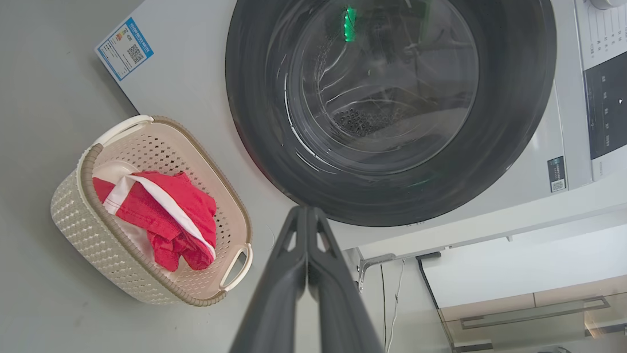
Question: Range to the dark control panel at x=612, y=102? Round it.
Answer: The z-distance from the camera to the dark control panel at x=612, y=102 is 37 centimetres.

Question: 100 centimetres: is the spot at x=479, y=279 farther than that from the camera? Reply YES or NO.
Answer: YES

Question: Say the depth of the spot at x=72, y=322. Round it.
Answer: The camera is separated from the spot at x=72, y=322 by 36 centimetres.

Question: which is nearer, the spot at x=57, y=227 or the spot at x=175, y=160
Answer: Of the spot at x=57, y=227 and the spot at x=175, y=160, the camera is closer to the spot at x=57, y=227.

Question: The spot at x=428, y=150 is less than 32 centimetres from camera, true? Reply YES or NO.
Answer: NO

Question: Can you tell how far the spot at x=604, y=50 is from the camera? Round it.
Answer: The image puts the spot at x=604, y=50 at a depth of 34 centimetres.

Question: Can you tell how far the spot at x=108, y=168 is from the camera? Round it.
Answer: The estimated depth of the spot at x=108, y=168 from the camera is 44 centimetres.

